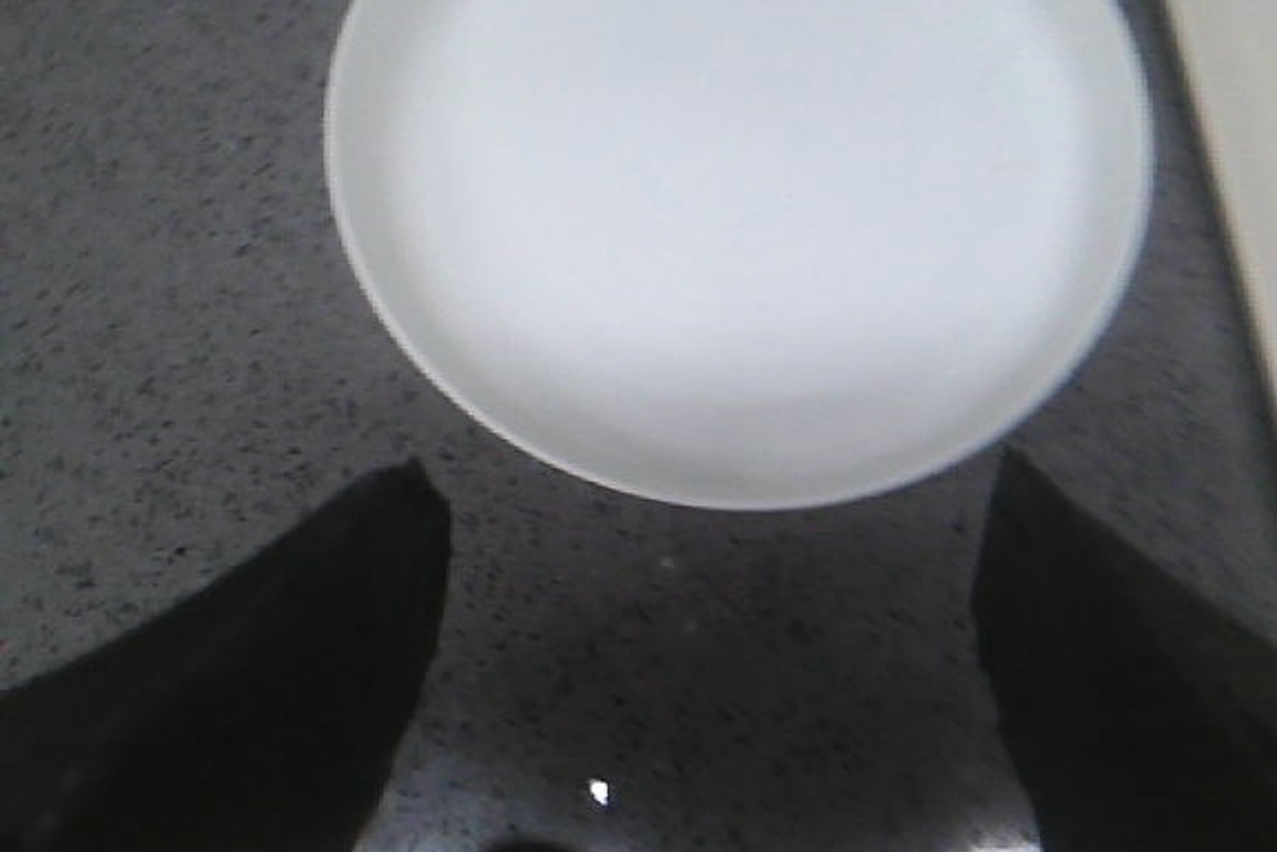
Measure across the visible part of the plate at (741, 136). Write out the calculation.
Real size ≈ 18.4 cm
Opposite edges: (329, 165), (1149, 165)
Size in the image = 1149 − 329 = 820 px
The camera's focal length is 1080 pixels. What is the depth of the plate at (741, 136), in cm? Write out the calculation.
Distance = focal length × real size / size in the image = 1080 × 18.4 / 820 = 24.2 cm
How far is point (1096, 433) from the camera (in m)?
0.24
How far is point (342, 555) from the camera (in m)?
0.09
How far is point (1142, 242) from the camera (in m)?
0.26
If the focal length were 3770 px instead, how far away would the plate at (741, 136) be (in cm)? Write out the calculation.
Distance = focal length × real size / size in the image = 3770 × 18.4 / 820 = 84.6 cm
